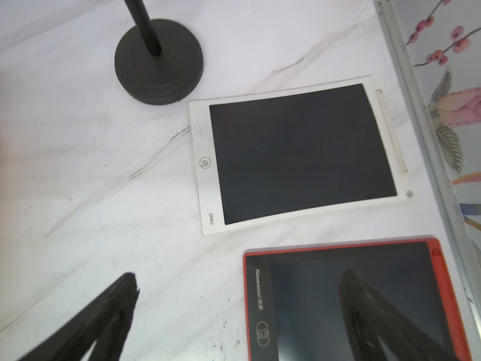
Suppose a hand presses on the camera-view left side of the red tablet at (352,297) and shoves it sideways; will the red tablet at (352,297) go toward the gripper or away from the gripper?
Away from the gripper

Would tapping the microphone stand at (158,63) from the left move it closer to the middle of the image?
Yes

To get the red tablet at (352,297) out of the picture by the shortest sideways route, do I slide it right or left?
Right

